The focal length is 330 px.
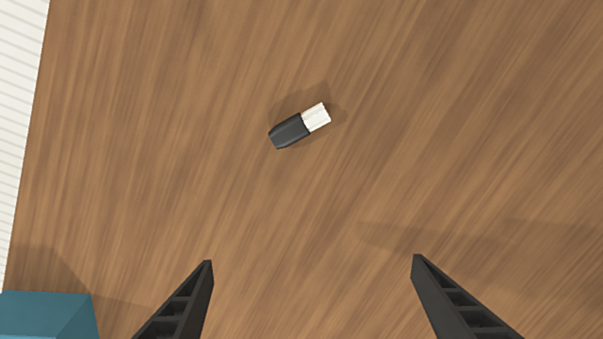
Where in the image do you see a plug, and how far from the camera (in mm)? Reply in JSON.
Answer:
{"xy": [298, 126], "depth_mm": 200}

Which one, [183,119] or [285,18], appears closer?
[285,18]

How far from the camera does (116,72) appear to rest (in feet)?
0.654

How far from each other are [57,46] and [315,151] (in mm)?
167

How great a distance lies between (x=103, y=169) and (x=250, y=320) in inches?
6.42

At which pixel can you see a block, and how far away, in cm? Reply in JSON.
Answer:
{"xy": [46, 315], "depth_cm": 23.7}

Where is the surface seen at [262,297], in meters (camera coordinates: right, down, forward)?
(-0.031, 0.102, 0.263)

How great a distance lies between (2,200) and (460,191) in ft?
5.370

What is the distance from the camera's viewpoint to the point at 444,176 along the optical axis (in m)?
0.226

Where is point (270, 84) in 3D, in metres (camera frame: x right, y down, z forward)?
(-0.019, -0.053, 0.203)

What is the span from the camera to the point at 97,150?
217 mm

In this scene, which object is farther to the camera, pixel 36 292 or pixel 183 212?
pixel 36 292

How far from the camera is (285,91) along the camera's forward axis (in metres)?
0.204

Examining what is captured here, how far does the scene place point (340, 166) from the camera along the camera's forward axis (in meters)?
0.223

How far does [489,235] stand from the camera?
0.801 feet

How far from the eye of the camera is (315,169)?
0.733 feet

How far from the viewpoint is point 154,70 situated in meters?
0.199

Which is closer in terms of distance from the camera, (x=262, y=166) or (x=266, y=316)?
(x=262, y=166)

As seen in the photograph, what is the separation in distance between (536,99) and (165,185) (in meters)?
0.250
